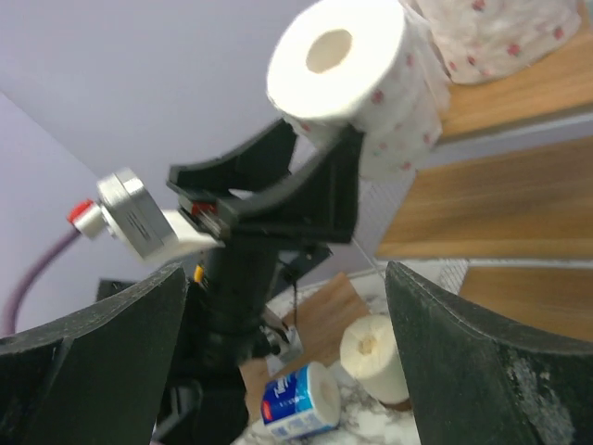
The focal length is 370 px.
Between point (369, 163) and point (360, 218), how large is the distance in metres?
0.535

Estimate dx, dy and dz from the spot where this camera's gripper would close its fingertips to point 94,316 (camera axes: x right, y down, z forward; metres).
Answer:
(-0.046, 0.004, -0.058)

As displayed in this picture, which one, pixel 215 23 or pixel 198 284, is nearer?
pixel 198 284

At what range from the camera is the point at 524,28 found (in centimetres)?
29.5

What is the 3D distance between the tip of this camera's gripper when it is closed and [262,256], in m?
0.115

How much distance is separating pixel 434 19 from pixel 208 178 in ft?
0.807

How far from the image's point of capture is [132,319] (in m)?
0.101

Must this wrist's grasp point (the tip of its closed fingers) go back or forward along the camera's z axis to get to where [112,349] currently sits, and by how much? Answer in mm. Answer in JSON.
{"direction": "back", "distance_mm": 58}

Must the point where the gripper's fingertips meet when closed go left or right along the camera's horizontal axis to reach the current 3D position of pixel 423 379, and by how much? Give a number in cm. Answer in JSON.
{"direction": "right", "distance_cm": 4.2}

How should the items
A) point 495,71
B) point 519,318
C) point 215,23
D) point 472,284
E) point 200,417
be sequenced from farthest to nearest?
point 472,284
point 215,23
point 519,318
point 495,71
point 200,417

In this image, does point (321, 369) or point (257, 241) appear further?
point (321, 369)

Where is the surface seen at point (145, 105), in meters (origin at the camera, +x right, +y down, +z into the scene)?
(-0.326, -0.252, 0.766)

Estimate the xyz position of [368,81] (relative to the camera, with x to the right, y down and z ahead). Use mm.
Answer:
(44, -92, 232)

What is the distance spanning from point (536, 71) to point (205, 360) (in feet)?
1.159

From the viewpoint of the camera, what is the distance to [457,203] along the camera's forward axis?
1.608ft

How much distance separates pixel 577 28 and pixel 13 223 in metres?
0.936

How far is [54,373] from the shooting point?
0.070m

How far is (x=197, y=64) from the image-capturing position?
68.5 cm

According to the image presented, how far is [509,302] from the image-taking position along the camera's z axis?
23.75 inches

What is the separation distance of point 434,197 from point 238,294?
14.59 inches

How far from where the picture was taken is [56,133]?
2.866ft

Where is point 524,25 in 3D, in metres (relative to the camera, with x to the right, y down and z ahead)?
(0.185, -0.162, 0.294)

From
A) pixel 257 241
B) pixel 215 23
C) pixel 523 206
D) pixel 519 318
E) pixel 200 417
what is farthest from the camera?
pixel 215 23

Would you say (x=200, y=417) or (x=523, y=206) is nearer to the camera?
(x=200, y=417)

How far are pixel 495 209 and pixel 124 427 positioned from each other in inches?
17.80

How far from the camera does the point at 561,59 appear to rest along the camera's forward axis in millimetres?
288

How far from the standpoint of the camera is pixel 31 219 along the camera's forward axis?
759 millimetres
